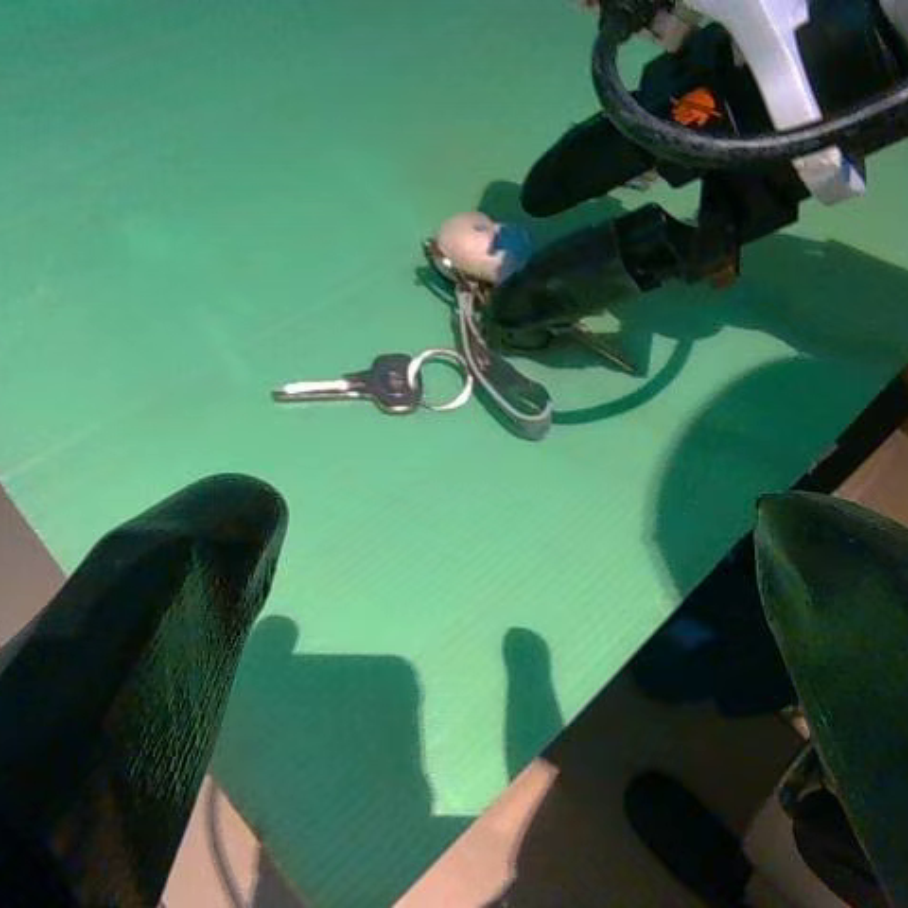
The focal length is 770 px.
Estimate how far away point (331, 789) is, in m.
0.199
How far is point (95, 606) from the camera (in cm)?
6.7
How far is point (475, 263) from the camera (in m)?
0.280
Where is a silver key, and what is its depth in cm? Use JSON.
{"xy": [384, 383], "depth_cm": 26.8}
